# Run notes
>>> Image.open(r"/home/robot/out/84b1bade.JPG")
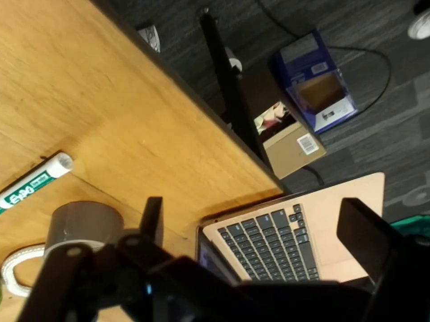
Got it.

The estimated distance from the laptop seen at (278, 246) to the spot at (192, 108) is 25 centimetres.
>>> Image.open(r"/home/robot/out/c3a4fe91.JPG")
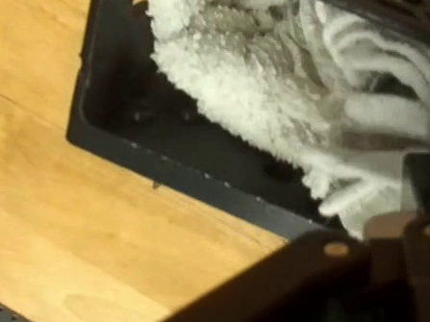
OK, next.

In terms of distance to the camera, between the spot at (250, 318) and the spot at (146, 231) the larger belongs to the spot at (146, 231).
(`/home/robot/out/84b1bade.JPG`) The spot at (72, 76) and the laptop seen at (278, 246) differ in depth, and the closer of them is the spot at (72, 76).
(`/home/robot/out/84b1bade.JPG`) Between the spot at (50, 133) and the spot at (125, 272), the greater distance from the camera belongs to the spot at (50, 133).
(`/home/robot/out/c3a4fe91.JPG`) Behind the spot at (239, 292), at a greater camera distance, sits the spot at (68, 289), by 36 centimetres.
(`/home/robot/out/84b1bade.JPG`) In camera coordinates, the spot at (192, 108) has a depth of 27 centimetres.
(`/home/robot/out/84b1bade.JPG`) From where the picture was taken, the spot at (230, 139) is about 31 centimetres away.
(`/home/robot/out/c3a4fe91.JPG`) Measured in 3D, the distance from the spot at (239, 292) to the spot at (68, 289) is 38 centimetres.
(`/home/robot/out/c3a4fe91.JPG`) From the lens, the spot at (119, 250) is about 44 centimetres away.
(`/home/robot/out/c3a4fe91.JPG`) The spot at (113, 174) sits 41 centimetres from the camera.
